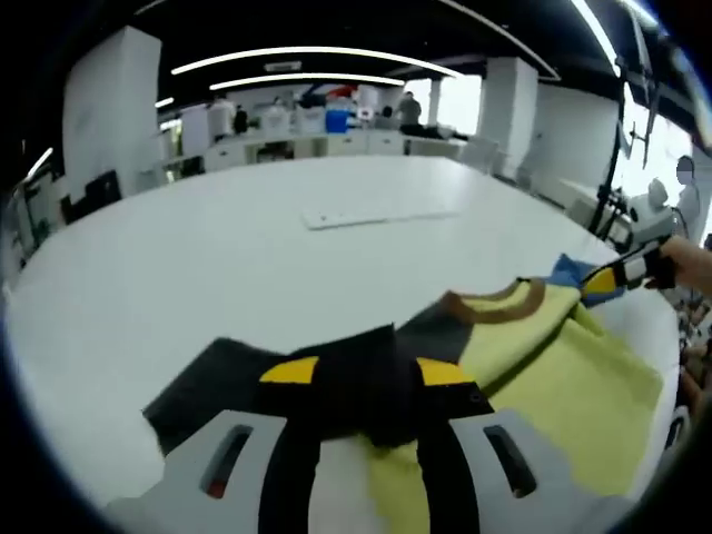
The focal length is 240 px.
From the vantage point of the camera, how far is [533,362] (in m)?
0.158

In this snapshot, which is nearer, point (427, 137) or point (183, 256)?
point (183, 256)

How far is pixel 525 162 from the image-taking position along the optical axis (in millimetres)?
3449

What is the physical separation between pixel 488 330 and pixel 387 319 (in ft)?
0.303

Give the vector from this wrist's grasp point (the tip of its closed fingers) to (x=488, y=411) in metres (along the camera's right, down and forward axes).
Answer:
(0.044, 0.000, -0.064)

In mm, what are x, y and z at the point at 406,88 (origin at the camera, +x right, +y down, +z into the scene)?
(1156, -4791, 5217)

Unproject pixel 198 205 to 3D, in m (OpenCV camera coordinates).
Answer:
(-0.385, -0.130, 0.439)

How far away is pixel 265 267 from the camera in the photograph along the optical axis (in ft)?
0.861

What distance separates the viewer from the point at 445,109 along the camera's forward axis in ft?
15.138

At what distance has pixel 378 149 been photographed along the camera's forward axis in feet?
7.049

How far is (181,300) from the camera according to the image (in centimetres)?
20.3

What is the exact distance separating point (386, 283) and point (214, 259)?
225 mm

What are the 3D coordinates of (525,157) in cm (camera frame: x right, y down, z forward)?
(296.5, -191.8, 331.7)

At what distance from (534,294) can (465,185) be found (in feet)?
1.675

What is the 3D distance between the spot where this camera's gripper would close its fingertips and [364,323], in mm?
79

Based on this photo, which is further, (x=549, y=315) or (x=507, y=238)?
(x=507, y=238)

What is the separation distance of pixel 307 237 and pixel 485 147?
2569mm

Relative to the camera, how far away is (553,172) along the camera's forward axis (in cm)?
318.2

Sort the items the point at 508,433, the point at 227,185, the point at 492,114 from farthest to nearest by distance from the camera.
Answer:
the point at 492,114
the point at 227,185
the point at 508,433

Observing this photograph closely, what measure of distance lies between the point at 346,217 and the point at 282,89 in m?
6.484

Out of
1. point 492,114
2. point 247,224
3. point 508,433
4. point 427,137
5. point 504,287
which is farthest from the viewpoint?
point 492,114

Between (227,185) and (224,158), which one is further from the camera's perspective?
(224,158)

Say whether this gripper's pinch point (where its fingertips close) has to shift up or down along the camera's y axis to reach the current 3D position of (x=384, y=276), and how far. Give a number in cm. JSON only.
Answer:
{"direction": "up", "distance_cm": 3.4}

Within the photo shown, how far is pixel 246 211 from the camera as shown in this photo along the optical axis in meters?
0.399

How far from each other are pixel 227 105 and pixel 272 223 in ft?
13.839

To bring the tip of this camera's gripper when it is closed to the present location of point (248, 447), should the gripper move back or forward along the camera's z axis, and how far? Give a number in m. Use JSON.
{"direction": "back", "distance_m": 0.080}

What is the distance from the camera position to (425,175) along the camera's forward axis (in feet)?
2.241
